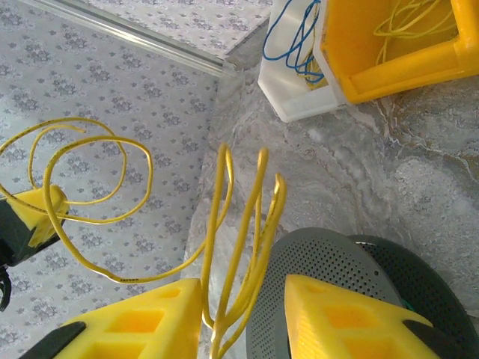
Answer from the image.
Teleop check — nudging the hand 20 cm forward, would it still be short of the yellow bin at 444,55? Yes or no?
No
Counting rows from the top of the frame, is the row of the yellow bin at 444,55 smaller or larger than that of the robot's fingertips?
Smaller
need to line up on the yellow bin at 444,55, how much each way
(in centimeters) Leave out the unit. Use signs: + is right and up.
(+14.8, +6.4)
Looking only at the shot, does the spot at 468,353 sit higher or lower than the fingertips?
Lower
